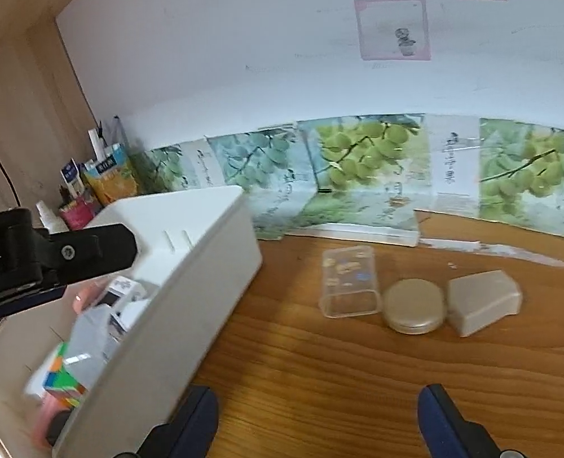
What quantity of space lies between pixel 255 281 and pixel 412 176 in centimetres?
22.0

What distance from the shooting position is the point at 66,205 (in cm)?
51.7

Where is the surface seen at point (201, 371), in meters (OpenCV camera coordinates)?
(-0.072, 0.120, 0.278)

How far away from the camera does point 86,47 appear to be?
1.618 feet

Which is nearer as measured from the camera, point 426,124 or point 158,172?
point 426,124

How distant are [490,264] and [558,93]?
0.195 metres

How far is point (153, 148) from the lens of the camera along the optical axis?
576 millimetres

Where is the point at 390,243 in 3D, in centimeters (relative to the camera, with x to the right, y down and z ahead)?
(10.9, 1.3, 34.3)

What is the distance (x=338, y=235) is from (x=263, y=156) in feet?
0.574

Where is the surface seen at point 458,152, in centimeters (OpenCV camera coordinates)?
(19.0, -9.3, 34.6)

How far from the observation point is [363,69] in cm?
34.6

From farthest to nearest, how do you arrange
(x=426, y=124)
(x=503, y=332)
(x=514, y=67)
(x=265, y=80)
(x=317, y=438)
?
(x=265, y=80)
(x=426, y=124)
(x=514, y=67)
(x=503, y=332)
(x=317, y=438)

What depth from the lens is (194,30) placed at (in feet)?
1.321

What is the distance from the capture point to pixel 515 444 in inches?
5.93

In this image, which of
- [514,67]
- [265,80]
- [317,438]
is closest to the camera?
[317,438]

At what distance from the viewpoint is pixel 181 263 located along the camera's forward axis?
0.261 meters

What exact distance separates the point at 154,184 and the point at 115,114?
0.159 m

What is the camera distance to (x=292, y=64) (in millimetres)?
380

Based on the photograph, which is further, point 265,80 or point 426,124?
point 265,80

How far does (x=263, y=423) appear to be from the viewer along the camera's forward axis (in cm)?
22.2

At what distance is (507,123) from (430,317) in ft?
0.732

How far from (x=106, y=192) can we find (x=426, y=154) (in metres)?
0.500

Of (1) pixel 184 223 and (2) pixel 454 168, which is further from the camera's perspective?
(1) pixel 184 223
